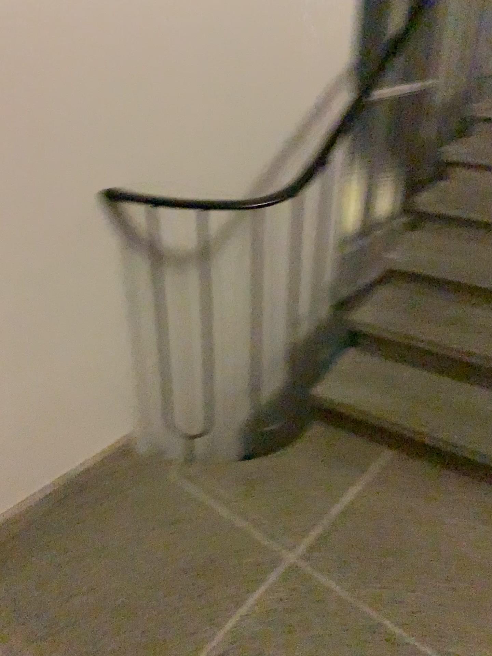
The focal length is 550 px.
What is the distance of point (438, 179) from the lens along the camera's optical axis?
2641 mm

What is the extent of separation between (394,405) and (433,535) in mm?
462

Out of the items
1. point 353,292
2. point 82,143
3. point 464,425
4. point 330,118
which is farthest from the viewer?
point 353,292

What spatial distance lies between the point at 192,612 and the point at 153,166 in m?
1.24

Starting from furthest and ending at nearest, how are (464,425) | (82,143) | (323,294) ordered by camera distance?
(323,294), (464,425), (82,143)

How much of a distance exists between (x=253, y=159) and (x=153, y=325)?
72cm

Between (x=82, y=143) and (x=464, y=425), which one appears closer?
(x=82, y=143)

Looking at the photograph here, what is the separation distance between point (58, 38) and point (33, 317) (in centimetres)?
70

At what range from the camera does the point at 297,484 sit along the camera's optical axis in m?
1.78

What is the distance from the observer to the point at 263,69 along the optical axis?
6.17ft

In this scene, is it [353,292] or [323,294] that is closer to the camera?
[353,292]

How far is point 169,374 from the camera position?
201cm

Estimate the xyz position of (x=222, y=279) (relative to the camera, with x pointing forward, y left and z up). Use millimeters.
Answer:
(2070, 84, 158)

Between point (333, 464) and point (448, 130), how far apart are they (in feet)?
6.44

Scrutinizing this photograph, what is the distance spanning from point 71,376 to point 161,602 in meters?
0.68

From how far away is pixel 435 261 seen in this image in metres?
2.36

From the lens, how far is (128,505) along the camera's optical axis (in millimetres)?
1701

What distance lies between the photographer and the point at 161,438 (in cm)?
209

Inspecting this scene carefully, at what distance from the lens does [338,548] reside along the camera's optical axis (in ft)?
5.15

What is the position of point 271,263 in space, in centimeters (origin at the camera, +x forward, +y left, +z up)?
(230, -11, 24)

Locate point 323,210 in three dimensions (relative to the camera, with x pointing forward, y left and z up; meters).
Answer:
(2.53, -0.36, 0.51)

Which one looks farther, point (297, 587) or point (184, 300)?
point (184, 300)

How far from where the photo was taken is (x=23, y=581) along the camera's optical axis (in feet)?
4.82
